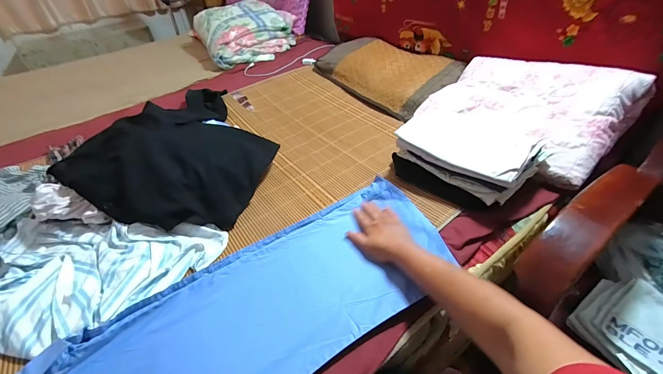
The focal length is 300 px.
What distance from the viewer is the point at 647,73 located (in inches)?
27.06

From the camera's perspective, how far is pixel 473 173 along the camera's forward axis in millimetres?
608

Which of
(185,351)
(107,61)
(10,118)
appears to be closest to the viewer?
(185,351)

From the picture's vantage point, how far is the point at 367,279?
54.8 cm

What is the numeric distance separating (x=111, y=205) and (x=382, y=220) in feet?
1.827

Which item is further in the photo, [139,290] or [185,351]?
[139,290]

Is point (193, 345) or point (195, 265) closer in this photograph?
point (193, 345)

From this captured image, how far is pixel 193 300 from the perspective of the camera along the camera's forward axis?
52.0 cm

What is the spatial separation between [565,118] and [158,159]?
92.6cm

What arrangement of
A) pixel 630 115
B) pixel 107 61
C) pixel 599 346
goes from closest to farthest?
pixel 599 346 → pixel 630 115 → pixel 107 61

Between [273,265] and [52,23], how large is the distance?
2617 millimetres

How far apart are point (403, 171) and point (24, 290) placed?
0.781m

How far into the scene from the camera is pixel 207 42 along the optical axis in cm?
139.9

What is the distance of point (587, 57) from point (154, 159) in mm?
1084

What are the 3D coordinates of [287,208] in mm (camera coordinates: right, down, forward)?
(-105, 52, 723)

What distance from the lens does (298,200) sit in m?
0.737

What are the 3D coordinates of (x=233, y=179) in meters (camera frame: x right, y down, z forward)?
(-0.229, -0.018, 0.702)

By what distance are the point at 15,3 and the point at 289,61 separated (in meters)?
1.933

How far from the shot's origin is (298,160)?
2.818ft

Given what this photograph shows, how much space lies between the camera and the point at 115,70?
4.720 feet

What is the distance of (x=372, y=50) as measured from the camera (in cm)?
119.9

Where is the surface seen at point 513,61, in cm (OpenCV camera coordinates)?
(54.2, -37.3, 89.5)

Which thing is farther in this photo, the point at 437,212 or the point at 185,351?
the point at 437,212
